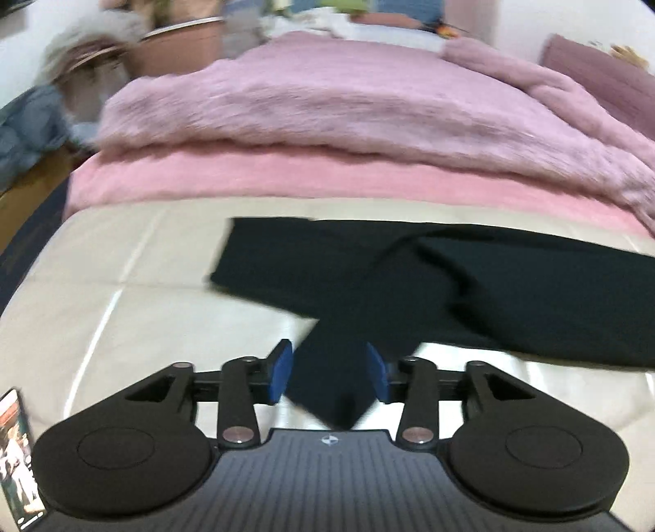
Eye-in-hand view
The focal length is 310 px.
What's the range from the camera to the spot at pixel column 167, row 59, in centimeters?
123.6cm

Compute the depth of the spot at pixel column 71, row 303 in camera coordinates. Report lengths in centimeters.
26.4cm

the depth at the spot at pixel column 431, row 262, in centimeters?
28.7cm

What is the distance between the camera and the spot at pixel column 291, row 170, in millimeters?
418mm

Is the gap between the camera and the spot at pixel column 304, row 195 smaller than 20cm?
no

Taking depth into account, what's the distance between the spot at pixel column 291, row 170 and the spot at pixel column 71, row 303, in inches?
13.6in

